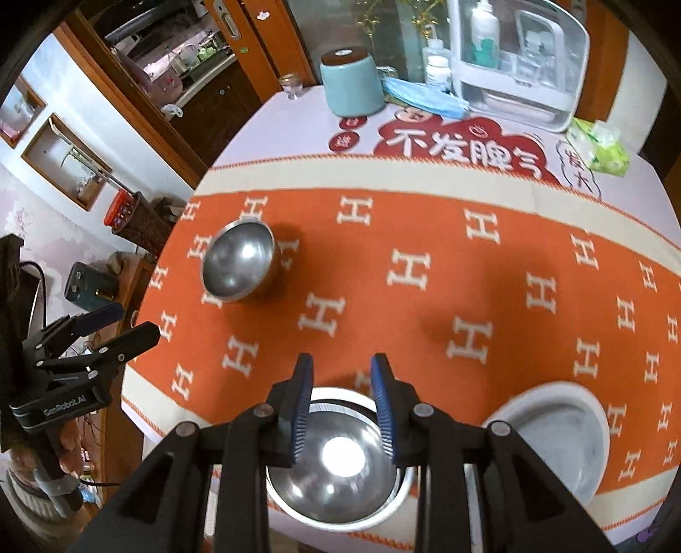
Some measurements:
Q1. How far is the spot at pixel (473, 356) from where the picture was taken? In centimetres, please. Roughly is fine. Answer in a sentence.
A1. From the viewpoint of this photo, the spot at pixel (473, 356) is 25 centimetres away.

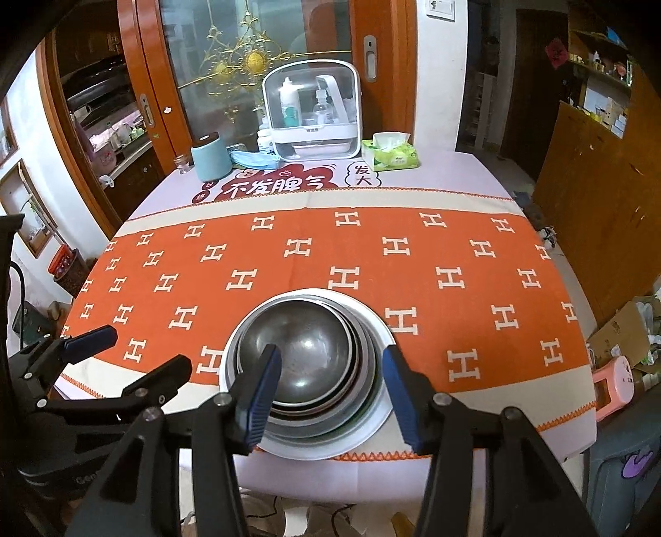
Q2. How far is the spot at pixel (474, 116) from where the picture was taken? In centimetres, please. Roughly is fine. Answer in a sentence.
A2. From the viewpoint of this photo, the spot at pixel (474, 116) is 223 centimetres away.

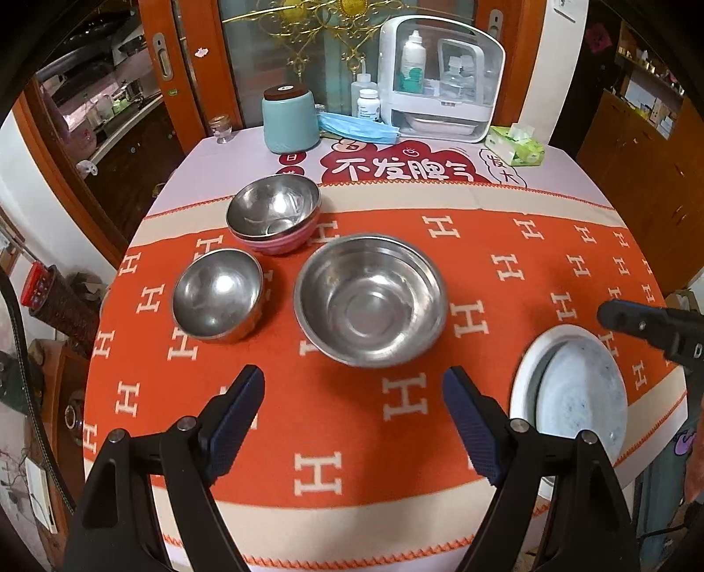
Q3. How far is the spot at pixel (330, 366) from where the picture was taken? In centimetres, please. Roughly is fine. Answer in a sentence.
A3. From the viewpoint of this photo, the spot at pixel (330, 366) is 28 centimetres away.

